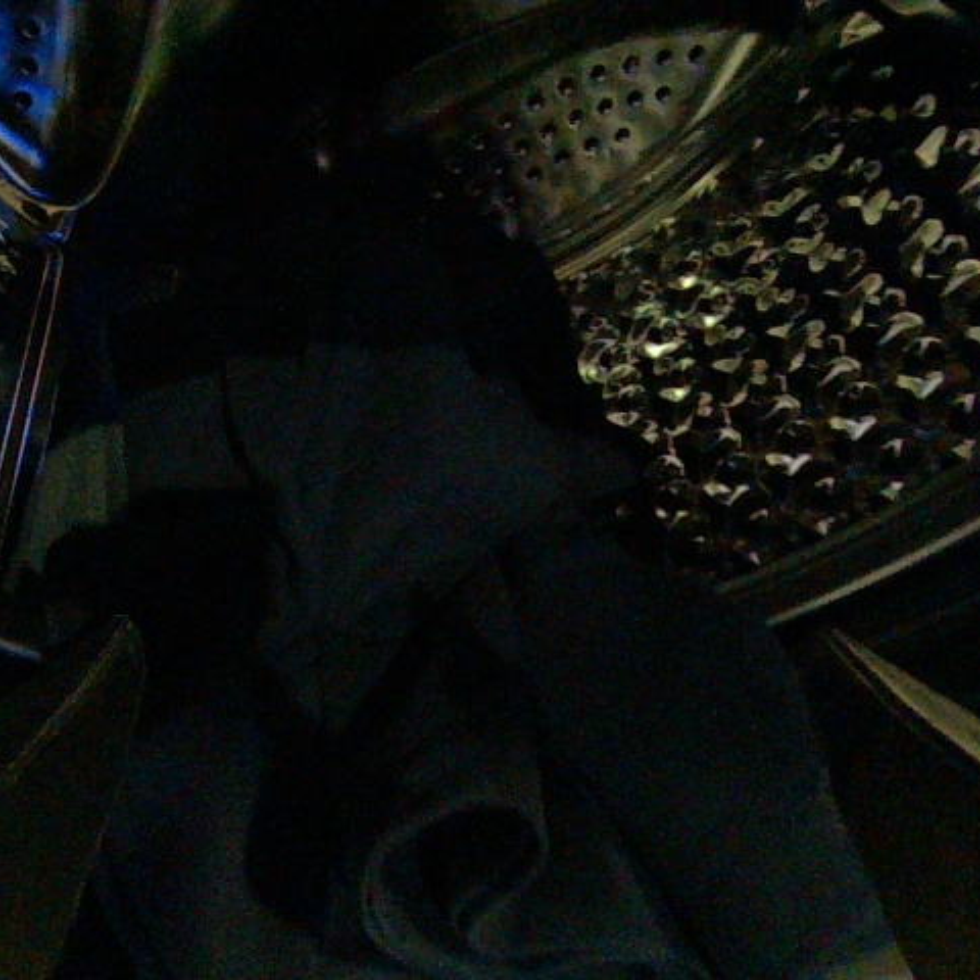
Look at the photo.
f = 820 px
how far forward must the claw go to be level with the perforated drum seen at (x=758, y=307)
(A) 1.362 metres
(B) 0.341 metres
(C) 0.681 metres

B

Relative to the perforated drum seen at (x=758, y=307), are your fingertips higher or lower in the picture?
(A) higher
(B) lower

B

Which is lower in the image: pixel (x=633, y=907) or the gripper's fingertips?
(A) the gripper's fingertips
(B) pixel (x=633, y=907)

B

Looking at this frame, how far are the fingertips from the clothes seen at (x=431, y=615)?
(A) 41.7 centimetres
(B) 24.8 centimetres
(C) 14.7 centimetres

C

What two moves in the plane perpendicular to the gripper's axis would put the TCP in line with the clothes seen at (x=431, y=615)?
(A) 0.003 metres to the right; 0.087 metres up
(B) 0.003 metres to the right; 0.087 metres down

B

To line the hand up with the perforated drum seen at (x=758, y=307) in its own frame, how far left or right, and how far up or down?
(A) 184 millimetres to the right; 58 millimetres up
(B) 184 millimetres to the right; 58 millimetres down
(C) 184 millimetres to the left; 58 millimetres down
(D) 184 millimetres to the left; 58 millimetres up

B

